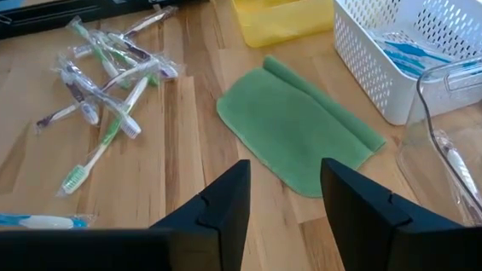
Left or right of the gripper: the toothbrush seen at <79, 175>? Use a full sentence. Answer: From the hand's current position, the toothbrush seen at <79, 175> is to the left.
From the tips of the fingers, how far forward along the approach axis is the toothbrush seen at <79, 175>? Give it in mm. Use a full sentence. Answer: For the fingertips to be even with the toothbrush seen at <79, 175>, the arm must advance 180 mm.
